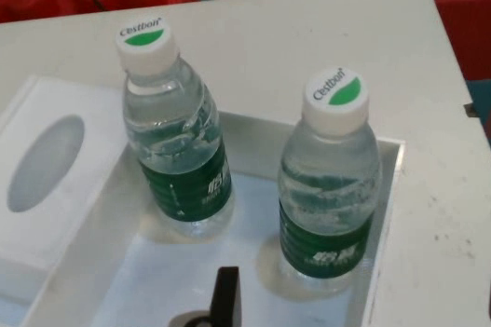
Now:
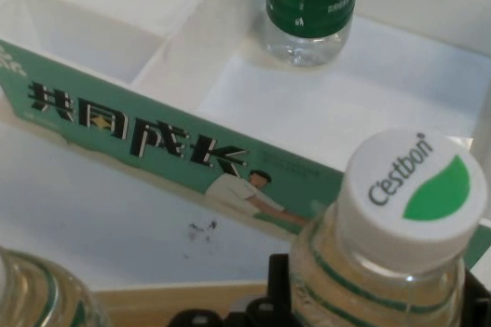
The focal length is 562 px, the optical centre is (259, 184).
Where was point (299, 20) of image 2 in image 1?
[180, 212]
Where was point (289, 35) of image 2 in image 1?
[177, 220]
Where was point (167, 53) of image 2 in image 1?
[53, 285]
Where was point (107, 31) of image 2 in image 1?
[1, 265]
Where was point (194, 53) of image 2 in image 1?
[86, 264]
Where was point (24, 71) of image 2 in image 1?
out of view
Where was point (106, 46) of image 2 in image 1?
[5, 273]
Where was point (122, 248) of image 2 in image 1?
out of view
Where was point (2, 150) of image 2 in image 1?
out of view
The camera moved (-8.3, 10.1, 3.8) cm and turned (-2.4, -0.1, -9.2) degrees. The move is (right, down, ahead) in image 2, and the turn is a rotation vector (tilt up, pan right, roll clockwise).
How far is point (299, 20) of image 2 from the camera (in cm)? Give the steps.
In image 1: (180, 212)
Lens distortion: small
Without the rotation = (180, 212) rotated by (2.4, 0.1, 9.2) degrees = (179, 176)
Parallax in y = 176 - 20 = 156 px
Pixels from centre = 176 - 184 = -8 px
Depth = (focal length * move down - pixels from centre * move ahead) / parallax = (562 * 10.1 - (-8) * 3.8) / 156 = (5676.2 - (-30.4)) / 156 = 5706.6 / 156 = 36.6 cm
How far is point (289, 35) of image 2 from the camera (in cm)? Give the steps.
In image 1: (177, 220)
Lens distortion: small
Without the rotation = (177, 220) rotated by (2.4, 0.1, 9.2) degrees = (175, 183)
Parallax in y = 183 - 35 = 148 px
Pixels from centre = 183 - 184 = -1 px
Depth = (focal length * move down - pixels from centre * move ahead) / parallax = (562 * 10.1 - (-1) * 3.8) / 148 = (5676.2 - (-3.8)) / 148 = 5680 / 148 = 38.4 cm
